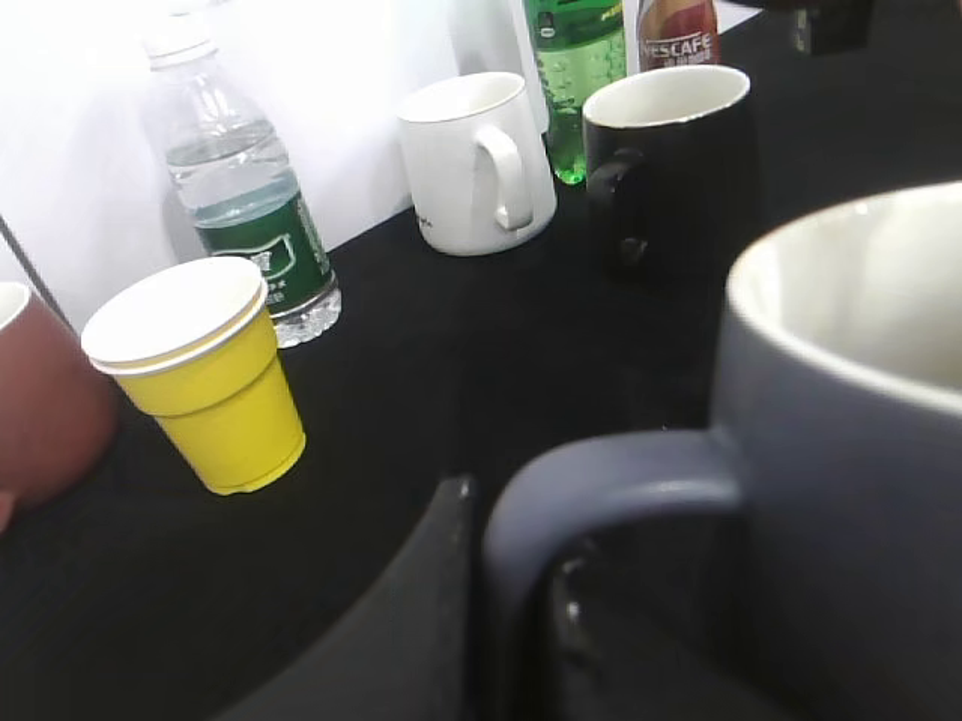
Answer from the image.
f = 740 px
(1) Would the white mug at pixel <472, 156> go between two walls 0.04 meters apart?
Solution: no
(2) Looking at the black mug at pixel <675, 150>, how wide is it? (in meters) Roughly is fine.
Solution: 0.08 meters
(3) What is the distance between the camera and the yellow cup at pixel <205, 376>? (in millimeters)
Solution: 277 millimeters
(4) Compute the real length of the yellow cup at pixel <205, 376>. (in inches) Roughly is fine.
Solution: 4 inches
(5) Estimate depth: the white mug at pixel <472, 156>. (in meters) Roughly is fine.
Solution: 0.41 meters
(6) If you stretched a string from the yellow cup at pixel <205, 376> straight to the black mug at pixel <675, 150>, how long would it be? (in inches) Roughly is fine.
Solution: 9 inches
